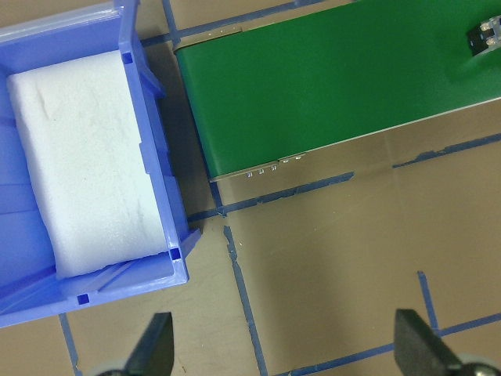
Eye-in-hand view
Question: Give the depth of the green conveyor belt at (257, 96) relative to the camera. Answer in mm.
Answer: 416 millimetres.

